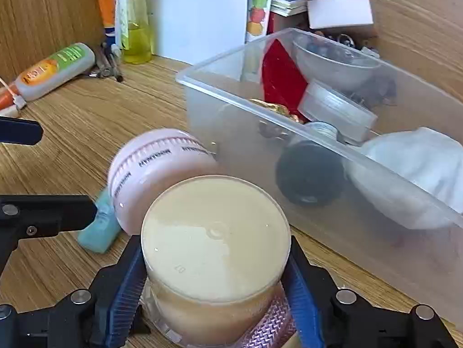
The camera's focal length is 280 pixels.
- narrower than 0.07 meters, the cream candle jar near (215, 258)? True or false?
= True
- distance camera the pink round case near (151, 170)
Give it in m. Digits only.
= 0.124
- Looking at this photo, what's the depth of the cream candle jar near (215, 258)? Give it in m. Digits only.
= 0.090
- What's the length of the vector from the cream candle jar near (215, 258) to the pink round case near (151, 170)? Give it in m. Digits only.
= 0.053
